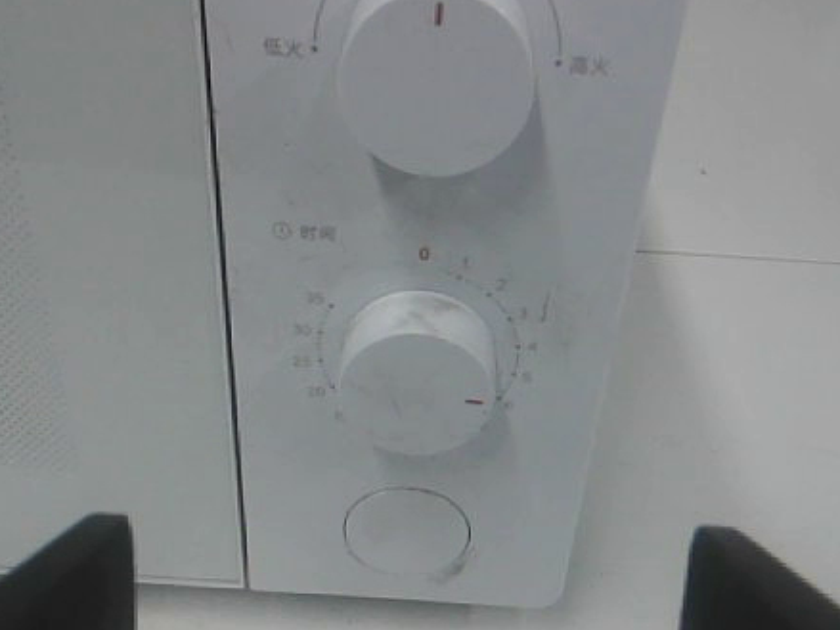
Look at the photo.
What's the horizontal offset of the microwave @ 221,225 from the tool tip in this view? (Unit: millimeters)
left by 42
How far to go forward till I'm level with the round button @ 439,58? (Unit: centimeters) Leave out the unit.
7.8
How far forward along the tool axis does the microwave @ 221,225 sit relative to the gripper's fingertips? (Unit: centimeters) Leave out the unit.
10.8
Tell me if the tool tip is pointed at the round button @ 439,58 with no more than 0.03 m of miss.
Nope
